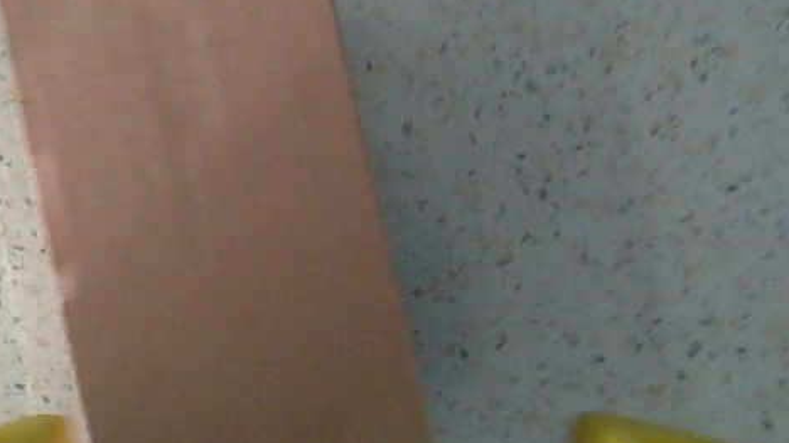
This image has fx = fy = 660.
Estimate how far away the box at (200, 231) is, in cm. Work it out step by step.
Real span: about 4.0 cm
Opposite edges: (55, 263), (375, 194)
Apparent span = sqrt((375 - 55)^2 + (263 - 194)^2) = 327 px
Distance from the camera = focal length * real span / apparent span = 660 * 4.0 / 327 = 8.1 cm
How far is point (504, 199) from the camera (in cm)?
18.0
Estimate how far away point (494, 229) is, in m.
0.18
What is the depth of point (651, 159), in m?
0.18
